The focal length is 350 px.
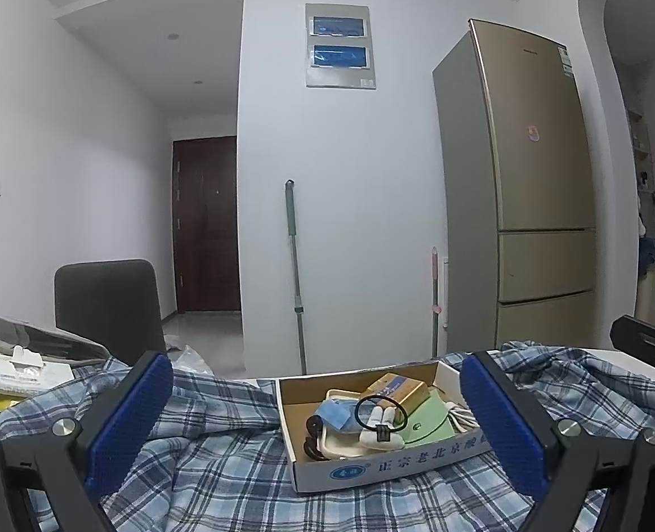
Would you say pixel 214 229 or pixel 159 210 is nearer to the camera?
pixel 159 210

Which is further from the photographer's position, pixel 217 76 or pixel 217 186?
pixel 217 186

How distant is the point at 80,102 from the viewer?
5.885ft

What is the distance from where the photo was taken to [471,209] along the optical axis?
4.237 ft

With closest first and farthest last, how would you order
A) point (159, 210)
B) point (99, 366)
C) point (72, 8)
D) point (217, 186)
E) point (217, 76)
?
point (99, 366) → point (72, 8) → point (217, 76) → point (159, 210) → point (217, 186)

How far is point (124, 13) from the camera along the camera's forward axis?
148.1cm

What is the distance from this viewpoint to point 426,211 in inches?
60.75

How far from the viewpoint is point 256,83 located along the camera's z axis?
55.91 inches

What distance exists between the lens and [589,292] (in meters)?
1.13

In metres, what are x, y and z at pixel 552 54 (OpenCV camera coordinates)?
(0.963, -0.877, 1.022)

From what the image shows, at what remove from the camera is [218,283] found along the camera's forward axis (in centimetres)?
406.8

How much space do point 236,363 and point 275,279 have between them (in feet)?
4.52

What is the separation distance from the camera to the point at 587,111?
1.25 m

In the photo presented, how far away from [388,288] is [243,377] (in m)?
1.33

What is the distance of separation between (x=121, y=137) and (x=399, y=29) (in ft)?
8.04

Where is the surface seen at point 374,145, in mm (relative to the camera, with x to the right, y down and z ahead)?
(215, -546, 1498)

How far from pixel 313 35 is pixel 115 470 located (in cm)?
179.2

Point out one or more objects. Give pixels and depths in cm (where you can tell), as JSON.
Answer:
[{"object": "tissue box", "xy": [8, 369]}, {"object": "mop", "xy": [295, 278], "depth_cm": 149.1}, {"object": "gold fridge", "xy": [515, 188], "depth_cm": 105.6}, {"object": "dark chair", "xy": [110, 307], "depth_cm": 90.5}, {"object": "blue plaid shirt", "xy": [295, 515], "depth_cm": 23.5}]
